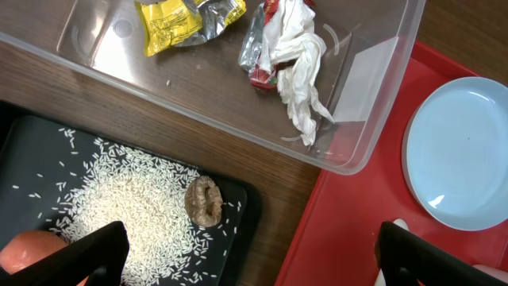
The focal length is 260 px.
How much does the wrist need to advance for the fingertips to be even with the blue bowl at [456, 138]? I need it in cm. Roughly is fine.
around 23 cm

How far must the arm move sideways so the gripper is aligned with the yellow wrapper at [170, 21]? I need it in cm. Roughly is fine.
left by 8 cm

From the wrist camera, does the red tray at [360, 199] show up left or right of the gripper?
right

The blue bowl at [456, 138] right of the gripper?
yes

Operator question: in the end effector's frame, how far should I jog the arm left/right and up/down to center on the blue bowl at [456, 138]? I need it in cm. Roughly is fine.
right by 26 cm; down by 7 cm

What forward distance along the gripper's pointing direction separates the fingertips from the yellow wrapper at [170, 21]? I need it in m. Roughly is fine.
around 0.21 m

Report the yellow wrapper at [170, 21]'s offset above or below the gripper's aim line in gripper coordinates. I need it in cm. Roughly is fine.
up by 7 cm

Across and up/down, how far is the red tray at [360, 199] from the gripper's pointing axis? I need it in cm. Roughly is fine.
right by 13 cm; down by 12 cm

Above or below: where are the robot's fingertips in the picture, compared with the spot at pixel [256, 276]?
above

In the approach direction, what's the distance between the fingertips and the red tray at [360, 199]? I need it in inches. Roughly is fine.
around 7 in

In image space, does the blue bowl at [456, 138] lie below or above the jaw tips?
above

